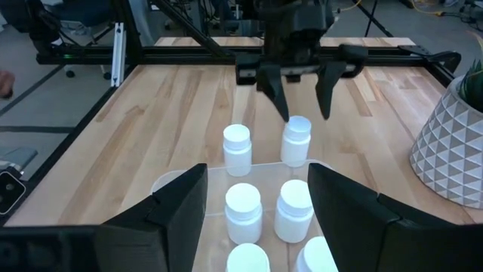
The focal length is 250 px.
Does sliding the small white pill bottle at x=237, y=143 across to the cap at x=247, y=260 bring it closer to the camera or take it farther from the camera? closer
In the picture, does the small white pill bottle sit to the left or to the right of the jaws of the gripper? left
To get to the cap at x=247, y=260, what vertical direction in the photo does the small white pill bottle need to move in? down
